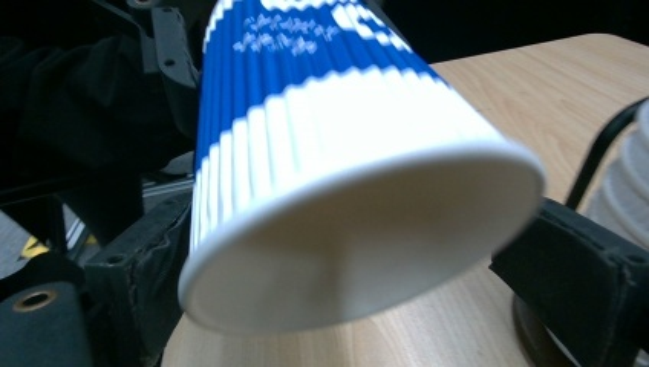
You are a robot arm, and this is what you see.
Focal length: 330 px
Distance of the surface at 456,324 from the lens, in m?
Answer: Approx. 0.203m.
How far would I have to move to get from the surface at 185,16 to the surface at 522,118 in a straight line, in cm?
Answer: Approx. 35.9cm.
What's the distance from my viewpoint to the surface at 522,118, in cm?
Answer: Approx. 36.0cm.
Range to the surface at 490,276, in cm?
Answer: Approx. 22.4cm.
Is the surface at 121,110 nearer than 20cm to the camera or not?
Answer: No.
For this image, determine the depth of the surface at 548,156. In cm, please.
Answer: Approx. 30.8cm.
